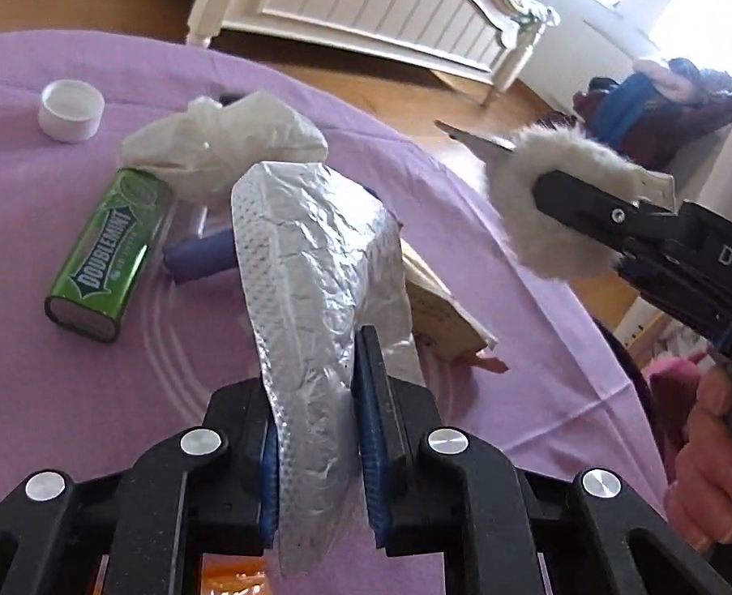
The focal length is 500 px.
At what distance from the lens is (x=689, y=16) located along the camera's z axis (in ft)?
8.274

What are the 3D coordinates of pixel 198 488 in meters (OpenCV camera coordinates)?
(-0.026, 0.032, 0.074)

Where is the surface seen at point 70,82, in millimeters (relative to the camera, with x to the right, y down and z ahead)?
(-164, -116, 224)

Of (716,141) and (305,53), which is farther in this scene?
(716,141)

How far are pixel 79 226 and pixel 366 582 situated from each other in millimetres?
193

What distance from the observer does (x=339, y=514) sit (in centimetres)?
10.1

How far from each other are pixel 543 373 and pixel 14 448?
28.4 centimetres

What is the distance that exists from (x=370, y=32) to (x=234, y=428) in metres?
2.041

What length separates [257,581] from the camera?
0.149m

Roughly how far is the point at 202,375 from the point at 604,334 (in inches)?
12.43

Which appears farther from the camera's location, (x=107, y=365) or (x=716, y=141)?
(x=716, y=141)

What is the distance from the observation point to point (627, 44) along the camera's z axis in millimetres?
2846

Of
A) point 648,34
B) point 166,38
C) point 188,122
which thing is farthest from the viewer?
point 648,34

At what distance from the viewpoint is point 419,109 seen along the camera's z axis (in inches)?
84.15

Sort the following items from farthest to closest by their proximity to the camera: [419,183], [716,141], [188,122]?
[716,141] > [419,183] > [188,122]

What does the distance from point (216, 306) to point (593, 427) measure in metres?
0.239

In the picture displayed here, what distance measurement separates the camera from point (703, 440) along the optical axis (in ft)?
0.545

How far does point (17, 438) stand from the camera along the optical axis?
0.439 ft

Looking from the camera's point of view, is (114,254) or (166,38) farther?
(166,38)

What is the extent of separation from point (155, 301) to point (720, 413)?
240 mm

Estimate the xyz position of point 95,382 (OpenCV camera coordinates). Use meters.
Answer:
(-0.098, 0.034, 0.163)

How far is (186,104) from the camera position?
288mm

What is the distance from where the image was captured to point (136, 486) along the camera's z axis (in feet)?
0.220
